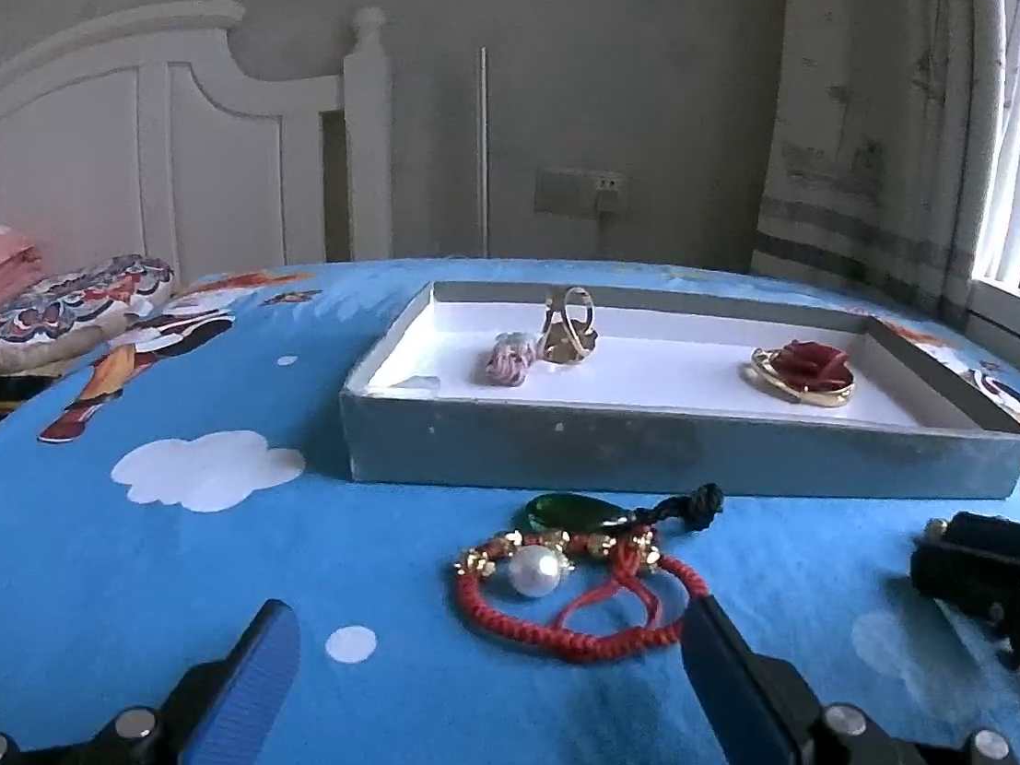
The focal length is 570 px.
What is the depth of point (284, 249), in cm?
97.2
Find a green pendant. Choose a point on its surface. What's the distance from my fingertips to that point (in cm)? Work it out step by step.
Where the fingertips would meet: at (490, 607), depth ≈ 13.1 cm
Green pendant: at (551, 511), depth ≈ 17.5 cm
Forward = object depth - fingertip depth = 17.5 - 13.1 = 4.4 cm
Right of the fingertips ≈ 1.9 cm
Down from the fingertips ≈ -1.8 cm
Total distance = √(forward² + right² + down²) = √(4.4² + 1.9² + (-1.8)²) = 5.1 cm
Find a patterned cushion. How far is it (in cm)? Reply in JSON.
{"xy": [65, 316], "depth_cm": 59.9}
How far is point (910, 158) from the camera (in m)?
0.519
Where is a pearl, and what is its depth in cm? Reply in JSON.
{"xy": [536, 570], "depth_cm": 14.5}
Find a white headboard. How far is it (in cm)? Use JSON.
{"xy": [126, 133], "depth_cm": 83.1}
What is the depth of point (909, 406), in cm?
25.7
